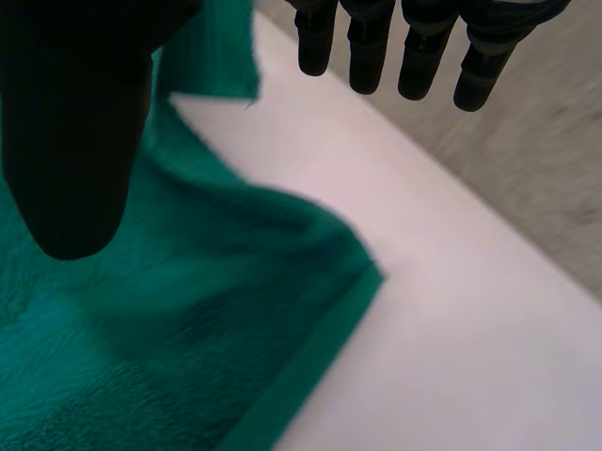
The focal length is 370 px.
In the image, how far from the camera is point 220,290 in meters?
0.202

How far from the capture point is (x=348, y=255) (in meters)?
0.276

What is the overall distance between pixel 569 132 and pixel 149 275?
1.748 ft

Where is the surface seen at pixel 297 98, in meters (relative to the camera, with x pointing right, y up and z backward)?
(0.000, 0.166, -0.495)

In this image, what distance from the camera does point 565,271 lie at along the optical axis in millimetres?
496

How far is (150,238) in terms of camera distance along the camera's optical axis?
0.208 meters

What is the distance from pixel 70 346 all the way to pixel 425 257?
278mm

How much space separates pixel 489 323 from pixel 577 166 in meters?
0.306

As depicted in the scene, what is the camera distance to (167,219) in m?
0.223

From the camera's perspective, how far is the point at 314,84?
59.0 centimetres

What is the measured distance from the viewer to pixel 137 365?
0.511ft

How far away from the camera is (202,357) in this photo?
171mm

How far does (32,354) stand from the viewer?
0.141 m

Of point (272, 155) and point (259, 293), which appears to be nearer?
point (259, 293)

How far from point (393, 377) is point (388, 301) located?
60 mm

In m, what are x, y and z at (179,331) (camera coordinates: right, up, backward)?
(-0.056, -0.052, -0.176)

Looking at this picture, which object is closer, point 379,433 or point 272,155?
point 379,433

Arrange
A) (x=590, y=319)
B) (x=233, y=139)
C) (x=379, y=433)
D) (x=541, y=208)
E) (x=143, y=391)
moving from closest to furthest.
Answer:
(x=143, y=391) → (x=379, y=433) → (x=233, y=139) → (x=590, y=319) → (x=541, y=208)

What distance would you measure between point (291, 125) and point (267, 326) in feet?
0.889

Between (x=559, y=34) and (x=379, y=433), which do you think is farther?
(x=559, y=34)

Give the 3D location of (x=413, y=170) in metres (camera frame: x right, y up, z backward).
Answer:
(0.157, 0.071, -0.503)

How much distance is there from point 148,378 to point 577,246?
21.41 inches

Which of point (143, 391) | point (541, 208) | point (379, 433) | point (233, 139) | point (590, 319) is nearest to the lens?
point (143, 391)
